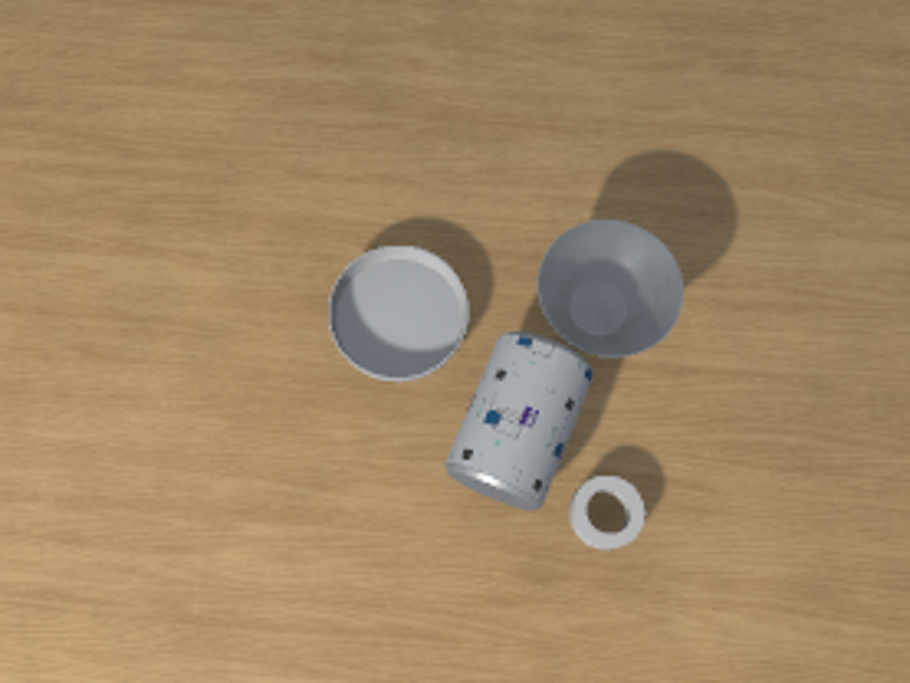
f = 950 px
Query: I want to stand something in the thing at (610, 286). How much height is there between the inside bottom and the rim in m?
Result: About 0.05 meters.
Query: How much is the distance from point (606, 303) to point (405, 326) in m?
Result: About 0.16 meters.
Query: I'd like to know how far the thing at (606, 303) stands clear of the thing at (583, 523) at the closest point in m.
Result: About 0.09 meters.
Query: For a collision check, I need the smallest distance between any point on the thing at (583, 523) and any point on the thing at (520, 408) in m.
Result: About 0.02 meters.
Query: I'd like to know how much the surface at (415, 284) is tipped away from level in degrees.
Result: About 1 degree.
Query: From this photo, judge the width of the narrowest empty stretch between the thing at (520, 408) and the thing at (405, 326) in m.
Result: About 0.03 meters.
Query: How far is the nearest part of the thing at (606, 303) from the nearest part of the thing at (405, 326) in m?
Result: About 0.06 meters.
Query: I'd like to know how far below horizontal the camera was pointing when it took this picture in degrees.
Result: About 74 degrees.
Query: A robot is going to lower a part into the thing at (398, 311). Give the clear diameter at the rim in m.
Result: About 0.10 meters.
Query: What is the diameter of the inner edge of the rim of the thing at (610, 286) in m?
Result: About 0.10 meters.
